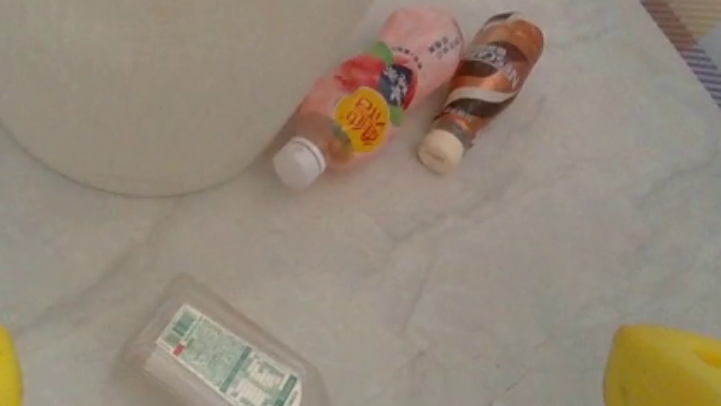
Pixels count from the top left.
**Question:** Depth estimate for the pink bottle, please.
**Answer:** It's 45.8 cm away.

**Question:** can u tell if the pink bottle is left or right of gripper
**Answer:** Pretty sure it's right.

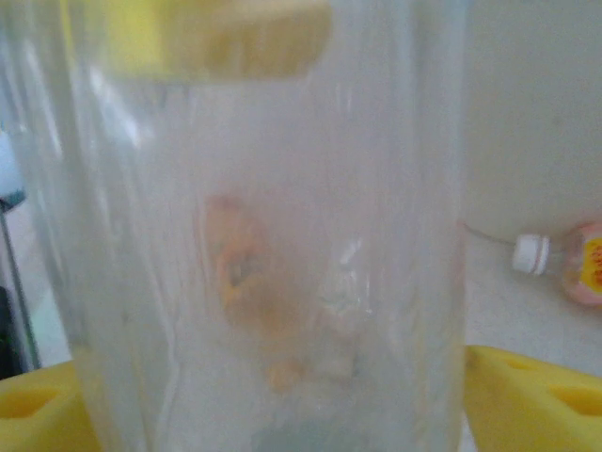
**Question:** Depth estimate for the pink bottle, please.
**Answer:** It's 26.8 cm away.

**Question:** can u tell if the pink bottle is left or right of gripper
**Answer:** Pretty sure it's right.

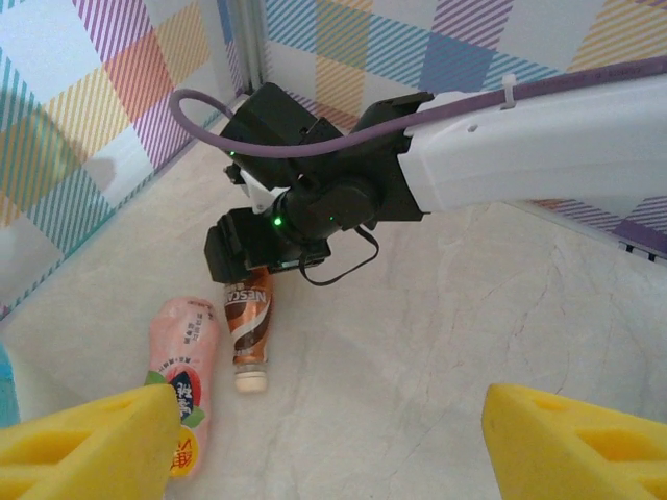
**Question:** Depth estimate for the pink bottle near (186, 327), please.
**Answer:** It's 41.0 cm away.

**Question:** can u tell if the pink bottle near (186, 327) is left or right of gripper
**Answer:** Pretty sure it's left.

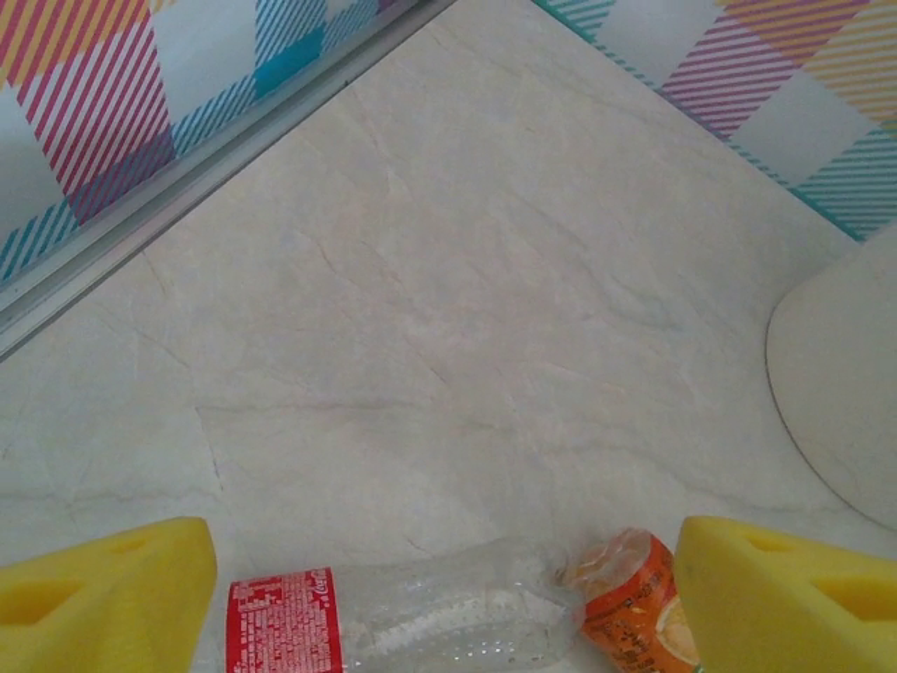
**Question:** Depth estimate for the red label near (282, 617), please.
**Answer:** It's 22.9 cm away.

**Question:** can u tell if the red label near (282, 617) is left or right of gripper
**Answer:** Pretty sure it's left.

